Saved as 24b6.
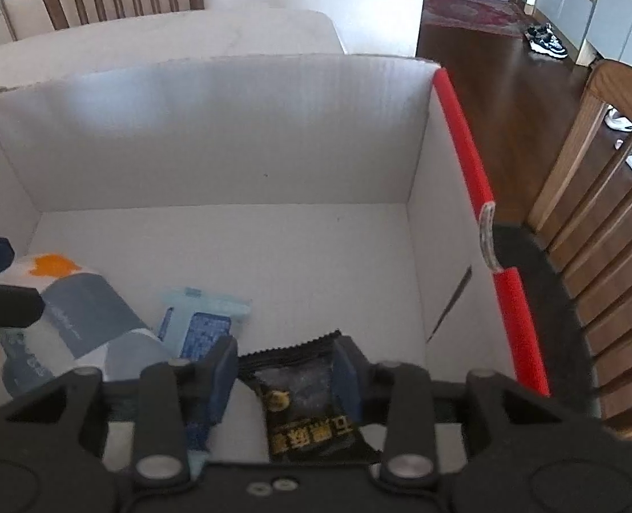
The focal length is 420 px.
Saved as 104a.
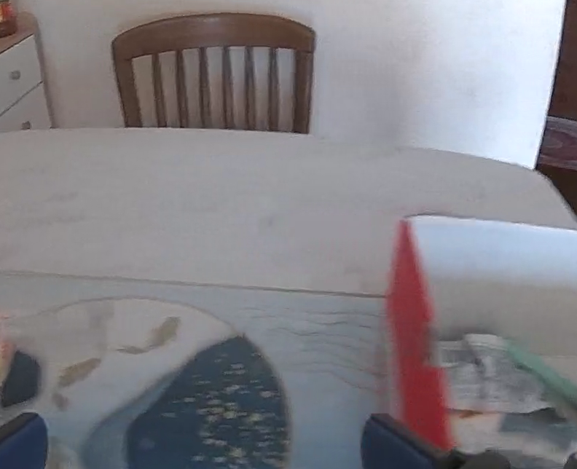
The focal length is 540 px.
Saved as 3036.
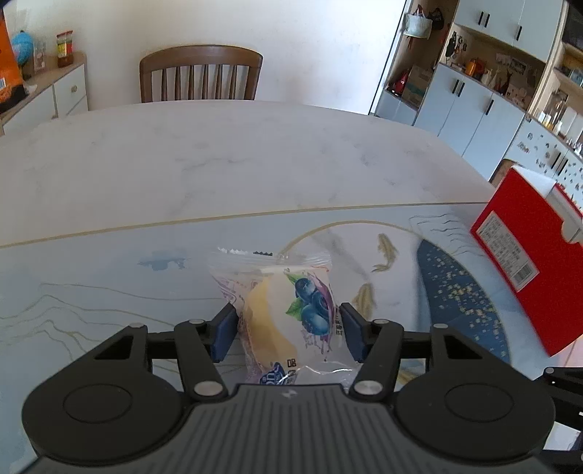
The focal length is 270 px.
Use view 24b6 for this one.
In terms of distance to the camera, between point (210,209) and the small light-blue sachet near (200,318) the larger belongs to point (210,209).
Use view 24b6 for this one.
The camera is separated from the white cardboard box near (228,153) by 242 millimetres.
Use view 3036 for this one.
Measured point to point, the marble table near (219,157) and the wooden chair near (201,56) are 767 millimetres apart.
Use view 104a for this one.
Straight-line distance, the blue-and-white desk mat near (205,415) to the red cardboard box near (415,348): 146 millimetres.
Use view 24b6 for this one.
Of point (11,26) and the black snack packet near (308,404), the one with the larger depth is point (11,26).
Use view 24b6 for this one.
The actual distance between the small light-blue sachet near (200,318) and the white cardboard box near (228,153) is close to 98 millimetres.
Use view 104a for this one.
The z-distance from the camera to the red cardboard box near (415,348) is 266 millimetres.
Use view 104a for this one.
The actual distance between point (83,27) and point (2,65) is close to 242 millimetres.
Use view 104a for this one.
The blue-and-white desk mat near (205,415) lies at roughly 330 millimetres from the camera.
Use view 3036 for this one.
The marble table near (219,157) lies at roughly 294 millimetres from the camera.
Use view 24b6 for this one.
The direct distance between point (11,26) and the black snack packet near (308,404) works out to 1494 millimetres.
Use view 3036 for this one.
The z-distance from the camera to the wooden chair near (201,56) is 764 millimetres.
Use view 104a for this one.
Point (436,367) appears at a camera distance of 229 millimetres.
